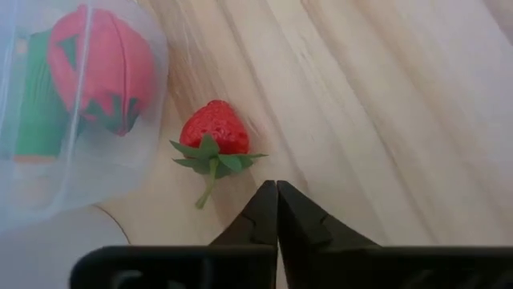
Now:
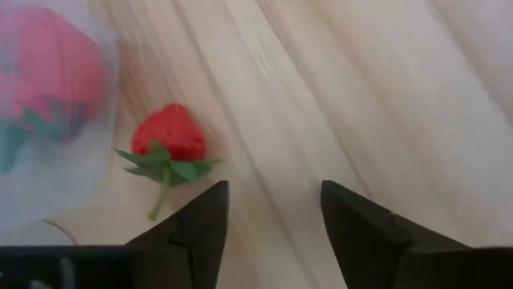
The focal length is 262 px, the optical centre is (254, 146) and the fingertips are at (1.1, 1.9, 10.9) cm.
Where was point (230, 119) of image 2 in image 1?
[271, 115]
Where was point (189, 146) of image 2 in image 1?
[235, 141]
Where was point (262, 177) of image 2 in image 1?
[301, 170]
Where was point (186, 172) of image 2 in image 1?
[232, 165]
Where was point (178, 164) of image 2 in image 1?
[225, 157]
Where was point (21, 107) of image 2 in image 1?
[87, 101]
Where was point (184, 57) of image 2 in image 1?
[229, 57]
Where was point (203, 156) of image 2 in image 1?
[247, 150]
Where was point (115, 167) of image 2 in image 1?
[161, 157]
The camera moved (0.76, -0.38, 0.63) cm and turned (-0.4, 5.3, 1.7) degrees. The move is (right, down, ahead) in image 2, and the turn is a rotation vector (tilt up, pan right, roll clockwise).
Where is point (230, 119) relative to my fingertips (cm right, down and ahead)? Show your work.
Same point in image 1: (271, 115)
Lens distortion: small
Without the rotation = (271, 115) rotated by (0.4, -5.3, -1.7) degrees = (246, 113)
Disparity in x = 246 - 230 = 16 px
Pixels from centre = 246 - 254 = -8 px
Depth = (focal length · move right - pixels from centre · move ahead) / disparity = (262 · 0.76 - (-8) · 0.63) / 16 = (199.12 - (-5.04)) / 16 = 204.16 / 16 = 12.8 cm
Right of the camera = (x - centre x) · depth / focal length = (230 - 254) · 12.8 / 262 = -1.2 cm
Down from the camera = (y - centre y) · depth / focal length = (119 - 146) · 12.8 / 262 = -1.3 cm
From the fingertips = (right, down, depth) - fingertips = (-1.2, -1.3, 12.8) - (1.1, 1.9, 10.9) = (-2.3, -3.2, 1.9) cm
Between the fingers? no
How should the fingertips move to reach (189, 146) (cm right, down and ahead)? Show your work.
Same point in image 1: (235, 141)
Lens distortion: small
Without the rotation = (235, 141) rotated by (0.4, -5.3, -1.7) degrees = (210, 140)
Disparity in x = 210 - 189 = 21 px
Pixels from centre = 210 - 254 = -44 px
Depth = (focal length · move right - pixels from centre · move ahead) / disparity = (262 · 0.76 - (-44) · 0.63) / 21 = (199.12 - (-27.72)) / 21 = 226.84 / 21 = 10.8 cm
Right of the camera = (x - centre x) · depth / focal length = (189 - 254) · 10.8 / 262 = -2.7 cm
Down from the camera = (y - centre y) · depth / focal length = (146 - 146) · 10.8 / 262 = 0.0 cm
From the fingertips = (right, down, depth) - fingertips = (-2.7, 0.0, 10.8) - (1.1, 1.9, 10.9) = (-3.8, -1.9, -0.1) cm
Between the fingers? maybe
